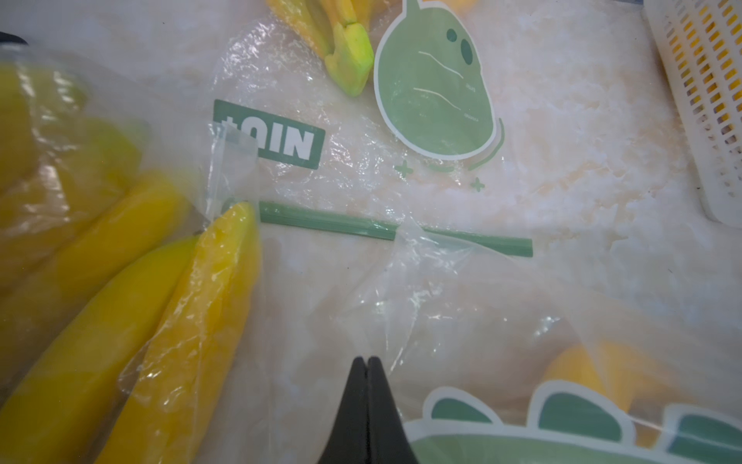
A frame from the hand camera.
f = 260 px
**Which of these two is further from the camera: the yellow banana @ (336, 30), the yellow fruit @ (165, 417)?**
Comparing how far the yellow banana @ (336, 30) and the yellow fruit @ (165, 417) are from the camera, the farther is the yellow banana.

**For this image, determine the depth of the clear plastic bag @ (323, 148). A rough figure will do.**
The distance from the camera to the clear plastic bag @ (323, 148) is 0.19m.

